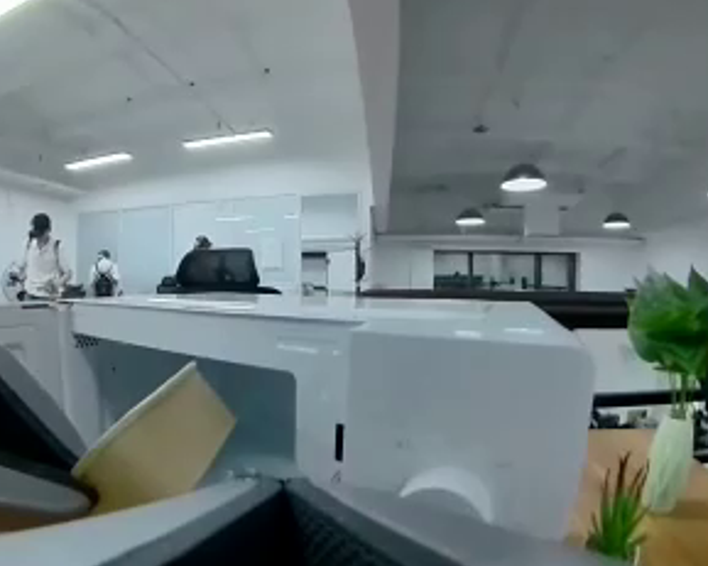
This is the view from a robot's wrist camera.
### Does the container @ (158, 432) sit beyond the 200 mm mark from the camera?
No.

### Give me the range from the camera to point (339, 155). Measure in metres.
5.466 m.

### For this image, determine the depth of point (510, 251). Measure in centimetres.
693.8 cm.

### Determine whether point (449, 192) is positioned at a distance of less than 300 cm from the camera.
No.

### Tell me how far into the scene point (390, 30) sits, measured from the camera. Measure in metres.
1.515 m.

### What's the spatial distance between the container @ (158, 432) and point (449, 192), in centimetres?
723.9 cm.

